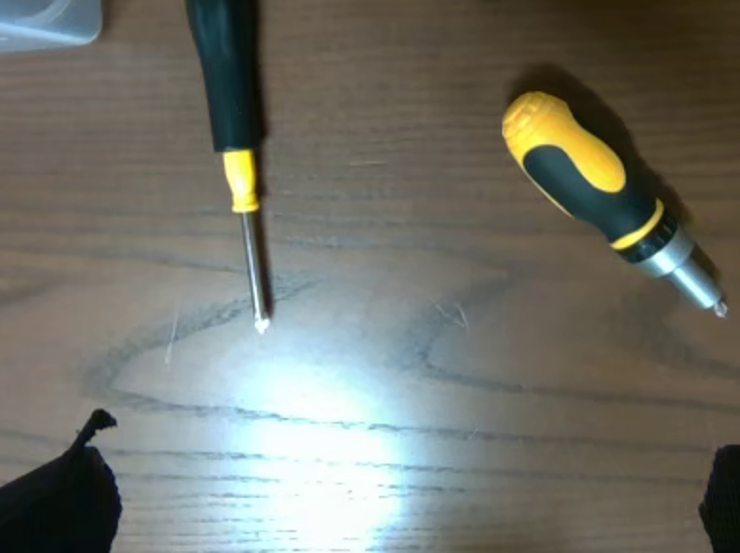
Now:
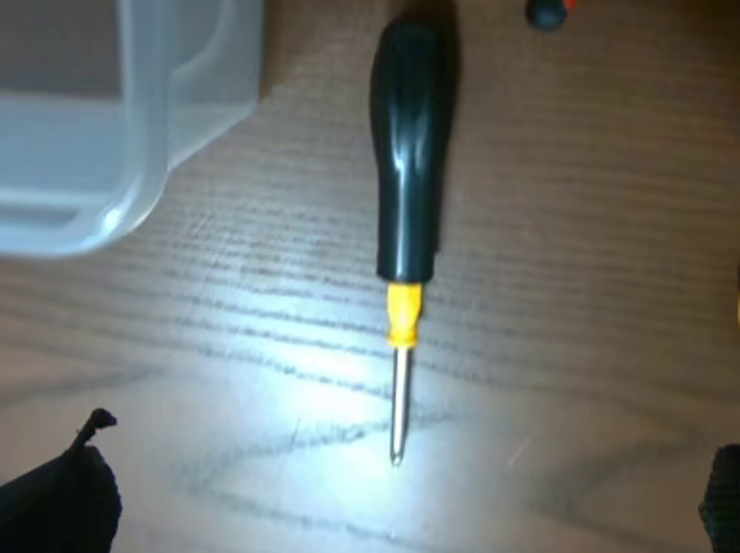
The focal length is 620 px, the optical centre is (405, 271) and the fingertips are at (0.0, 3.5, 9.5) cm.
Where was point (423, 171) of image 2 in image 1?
[230, 54]
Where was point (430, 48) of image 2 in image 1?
out of view
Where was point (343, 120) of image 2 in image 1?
[175, 37]
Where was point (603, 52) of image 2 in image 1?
out of view
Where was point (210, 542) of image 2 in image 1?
[120, 445]
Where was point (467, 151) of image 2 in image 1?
[274, 48]
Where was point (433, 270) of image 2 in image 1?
[264, 149]
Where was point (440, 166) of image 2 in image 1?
[255, 61]
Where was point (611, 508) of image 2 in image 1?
[461, 354]
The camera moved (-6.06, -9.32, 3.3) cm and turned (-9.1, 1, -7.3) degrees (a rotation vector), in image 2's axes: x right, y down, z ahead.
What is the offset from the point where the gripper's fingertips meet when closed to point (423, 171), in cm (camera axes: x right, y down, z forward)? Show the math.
Match in image 1: (230, 54)
Lens distortion: small
With the camera's turn undone = (230, 54) rotated by (9.1, -1, 7.3) degrees = (242, -89)
Parallax in y = -89 - 171 = -260 px
Pixels from centre = -89 - 271 = -360 px
Depth = (focal length · move down - pixels from centre · move ahead) / parallax = (620 · (-9.32) - (-360) · 3.3) / (-260) = (-5778.4 - (-1188)) / (-260) = -4590.4 / (-260) = 17.7 cm
Right of the camera = (x - centre x) · depth / focal length = (423 - 405) · 17.7 / 620 = 0.5 cm
Down from the camera = (y - centre y) · depth / focal length = (171 - 271) · 17.7 / 620 = -2.9 cm
Offset = (right, down, depth) - fingertips = (0.5, -2.9, 17.7) - (0.0, 3.5, 9.5) = (0.5, -6.4, 8.2) cm
Between the fingers? no
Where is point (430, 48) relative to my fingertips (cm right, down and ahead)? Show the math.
Match in image 1: out of view, so can't triangulate
Depth by eye ≈ 16.5 cm
Right of the camera = (x - centre x) · depth / focal length = (430 - 405) · 16.5 / 620 = 0.7 cm
Down from the camera = (y - centre y) · depth / focal length = (48 - 271) · 16.5 / 620 = -5.9 cm
Offset = (right, down, depth) - fingertips = (0.7, -5.9, 16.5) - (0.0, 3.5, 9.5) = (0.7, -9.4, 7.0) cm
Between the fingers? no
